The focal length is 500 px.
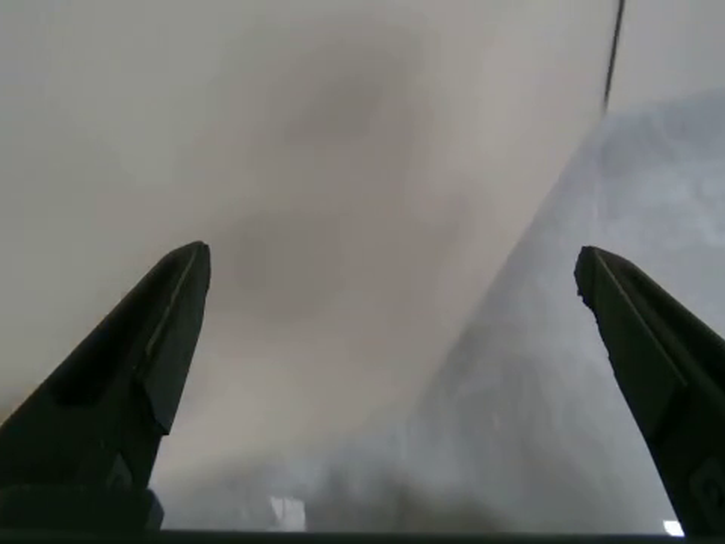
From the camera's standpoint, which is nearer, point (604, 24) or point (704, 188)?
point (604, 24)

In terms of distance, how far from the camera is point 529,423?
0.636 meters

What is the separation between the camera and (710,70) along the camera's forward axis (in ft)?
1.564

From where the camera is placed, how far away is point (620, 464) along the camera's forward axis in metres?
0.591

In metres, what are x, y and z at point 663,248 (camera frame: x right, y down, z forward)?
(0.369, -0.029, 0.611)

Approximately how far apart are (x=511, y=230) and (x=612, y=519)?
371mm

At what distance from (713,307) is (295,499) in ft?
2.010

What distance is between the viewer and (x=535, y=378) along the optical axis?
0.644 metres

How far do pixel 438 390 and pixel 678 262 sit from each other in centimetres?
33.9

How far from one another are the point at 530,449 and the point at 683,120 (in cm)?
46.1

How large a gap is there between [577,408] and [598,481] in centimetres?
8.5

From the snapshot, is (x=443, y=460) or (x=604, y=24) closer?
(x=604, y=24)

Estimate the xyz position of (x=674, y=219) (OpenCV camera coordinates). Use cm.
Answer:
(38.3, -6.4, 61.4)

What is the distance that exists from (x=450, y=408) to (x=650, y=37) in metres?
0.477

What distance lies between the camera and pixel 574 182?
2.176 ft

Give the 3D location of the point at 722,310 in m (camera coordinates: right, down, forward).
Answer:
(0.417, 0.045, 0.579)

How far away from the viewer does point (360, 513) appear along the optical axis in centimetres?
70.2

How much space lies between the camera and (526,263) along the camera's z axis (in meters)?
0.671

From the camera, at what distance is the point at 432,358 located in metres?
0.697

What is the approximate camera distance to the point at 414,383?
70.1 centimetres

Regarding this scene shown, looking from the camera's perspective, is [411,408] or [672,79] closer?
[672,79]
